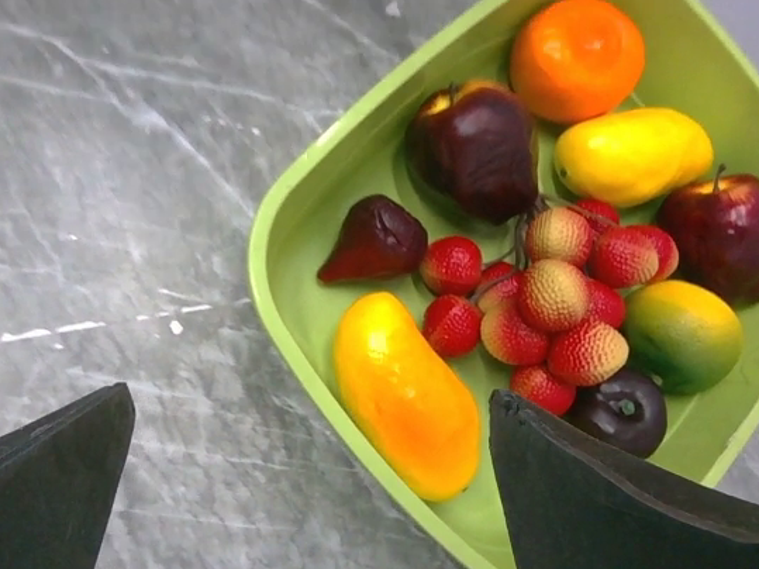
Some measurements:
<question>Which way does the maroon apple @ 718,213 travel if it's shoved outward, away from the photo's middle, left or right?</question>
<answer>Right</answer>
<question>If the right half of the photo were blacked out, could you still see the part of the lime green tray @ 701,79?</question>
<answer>No</answer>
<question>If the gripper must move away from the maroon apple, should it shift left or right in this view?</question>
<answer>Left</answer>
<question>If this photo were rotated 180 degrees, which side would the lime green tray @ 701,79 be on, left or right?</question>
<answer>Left</answer>
